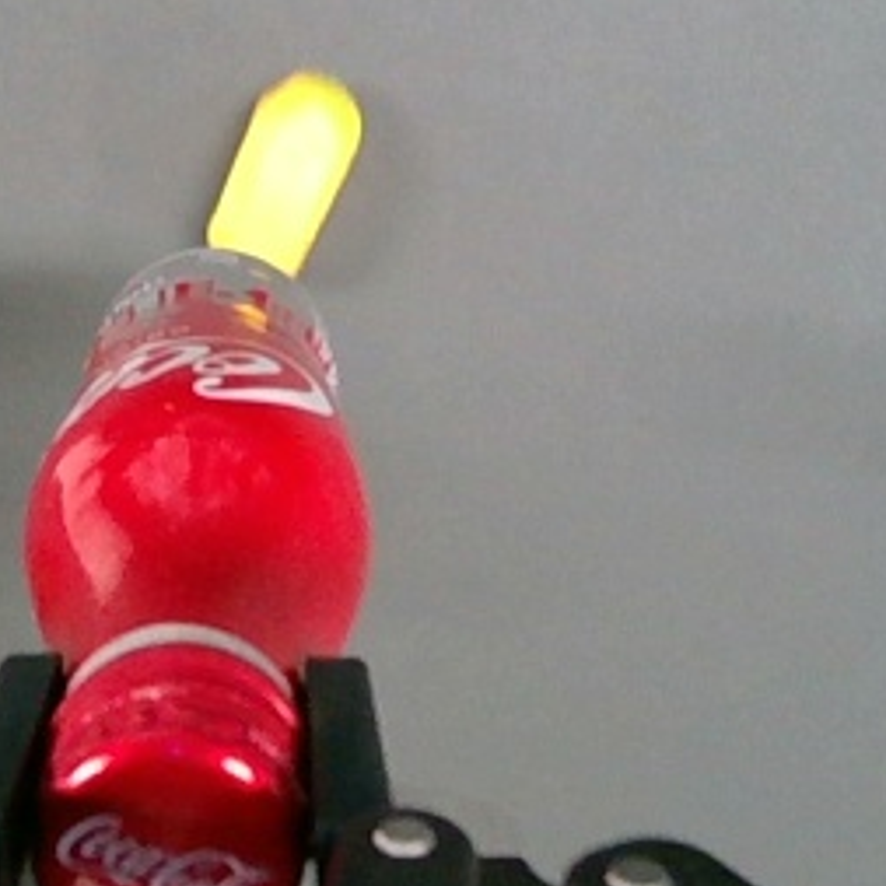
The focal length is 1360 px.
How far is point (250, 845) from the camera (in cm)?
12.3
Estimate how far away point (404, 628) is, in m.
0.586
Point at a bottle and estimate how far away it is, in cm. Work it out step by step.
Pixel: (201, 499)
Endpoints: (36, 611), (355, 611)
Size in the image = 355 - 36 = 319 px
Physical size ~ 4.2 cm
Distance from the camera = focal length * physical size / size in the image = 1360 * 4.2 / 319 = 17.9 cm
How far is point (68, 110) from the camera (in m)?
0.535
